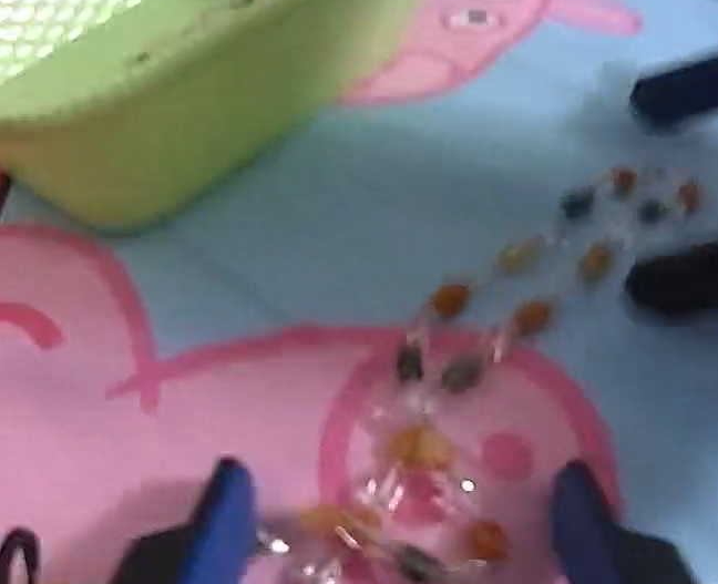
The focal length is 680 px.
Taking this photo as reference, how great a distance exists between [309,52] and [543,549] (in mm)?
134

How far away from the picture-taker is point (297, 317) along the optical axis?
15.1 centimetres

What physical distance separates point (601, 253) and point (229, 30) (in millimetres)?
99

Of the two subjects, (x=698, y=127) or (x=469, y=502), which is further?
(x=698, y=127)

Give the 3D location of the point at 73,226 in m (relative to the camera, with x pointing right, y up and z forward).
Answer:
(-0.080, 0.019, 0.179)

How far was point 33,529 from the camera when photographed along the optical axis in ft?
0.394

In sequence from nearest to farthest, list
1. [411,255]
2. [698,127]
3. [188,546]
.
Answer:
[188,546] → [411,255] → [698,127]

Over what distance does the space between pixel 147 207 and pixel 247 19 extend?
55mm

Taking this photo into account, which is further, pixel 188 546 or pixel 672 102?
pixel 672 102

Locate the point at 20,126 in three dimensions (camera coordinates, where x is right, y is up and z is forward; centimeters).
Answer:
(-6.9, 3.4, 12.5)

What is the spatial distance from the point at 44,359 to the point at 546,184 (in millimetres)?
134

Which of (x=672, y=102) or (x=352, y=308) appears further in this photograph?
(x=672, y=102)

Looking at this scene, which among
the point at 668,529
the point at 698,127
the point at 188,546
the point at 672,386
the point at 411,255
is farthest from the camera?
the point at 698,127

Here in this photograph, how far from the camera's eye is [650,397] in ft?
0.428

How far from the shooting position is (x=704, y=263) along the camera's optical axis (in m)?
0.124

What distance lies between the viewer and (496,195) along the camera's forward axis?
172 millimetres

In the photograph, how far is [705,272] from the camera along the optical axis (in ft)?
0.405

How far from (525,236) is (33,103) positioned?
181 mm

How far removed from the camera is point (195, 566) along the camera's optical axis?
8.7 centimetres

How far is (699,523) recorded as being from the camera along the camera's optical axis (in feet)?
0.365

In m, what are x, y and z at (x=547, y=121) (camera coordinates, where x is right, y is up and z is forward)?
(0.055, 0.051, 0.193)

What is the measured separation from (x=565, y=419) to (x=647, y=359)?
2.5cm

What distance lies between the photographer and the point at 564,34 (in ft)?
0.751
